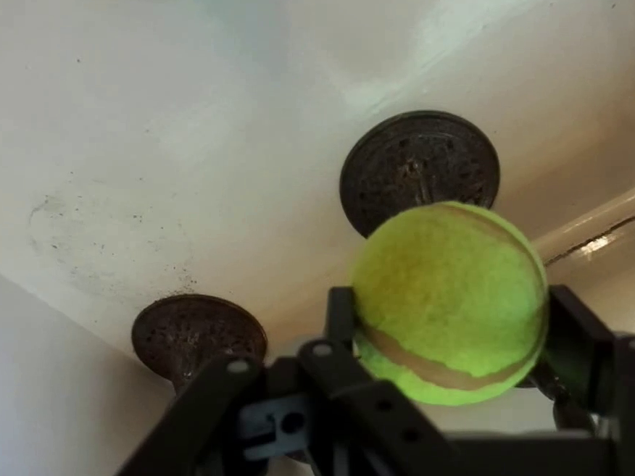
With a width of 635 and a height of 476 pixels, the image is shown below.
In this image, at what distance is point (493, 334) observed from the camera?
134mm

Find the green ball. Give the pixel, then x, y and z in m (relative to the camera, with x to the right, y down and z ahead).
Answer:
(447, 293), at (0.034, 0.014, 0.136)

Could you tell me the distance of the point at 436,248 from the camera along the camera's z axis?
0.141 metres

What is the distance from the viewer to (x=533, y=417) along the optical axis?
1.410 feet

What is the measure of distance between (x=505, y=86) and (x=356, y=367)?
0.207 meters

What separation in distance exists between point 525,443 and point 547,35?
0.734ft

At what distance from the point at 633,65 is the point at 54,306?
0.374m

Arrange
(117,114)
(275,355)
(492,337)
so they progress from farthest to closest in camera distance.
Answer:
(275,355) > (117,114) > (492,337)

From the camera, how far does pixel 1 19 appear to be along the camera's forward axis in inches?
9.99

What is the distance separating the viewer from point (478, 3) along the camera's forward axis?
24.5 cm

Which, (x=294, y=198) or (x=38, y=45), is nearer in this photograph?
(x=38, y=45)

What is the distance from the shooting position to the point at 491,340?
135 millimetres

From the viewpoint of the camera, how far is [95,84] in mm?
272

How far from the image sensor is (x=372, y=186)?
0.293 metres

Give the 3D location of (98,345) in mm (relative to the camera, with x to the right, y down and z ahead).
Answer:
(-151, 75, 380)

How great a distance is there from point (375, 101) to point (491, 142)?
69mm

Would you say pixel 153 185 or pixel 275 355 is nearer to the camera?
pixel 153 185

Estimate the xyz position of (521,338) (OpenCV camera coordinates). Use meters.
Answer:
(0.054, 0.027, 0.137)
